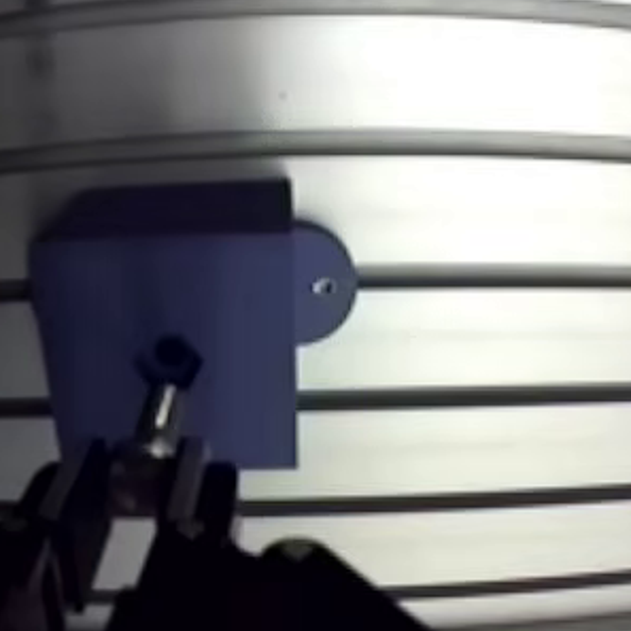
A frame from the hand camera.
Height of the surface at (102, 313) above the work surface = 3 inches
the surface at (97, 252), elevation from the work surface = 3 inches
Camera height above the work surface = 11 inches
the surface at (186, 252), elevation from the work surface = 3 inches
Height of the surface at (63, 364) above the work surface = 3 inches
